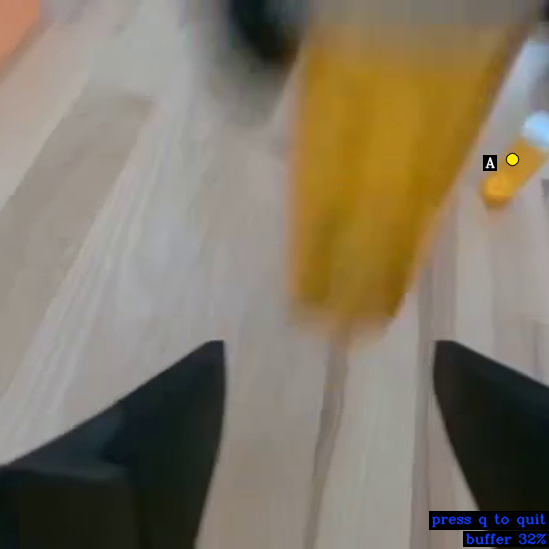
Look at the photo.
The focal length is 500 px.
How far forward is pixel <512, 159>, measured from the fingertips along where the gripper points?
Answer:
Approximately 22.8 centimeters.
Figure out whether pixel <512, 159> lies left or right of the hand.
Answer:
Right!
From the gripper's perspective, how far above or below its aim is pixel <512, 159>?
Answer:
About 2.0 centimeters up.
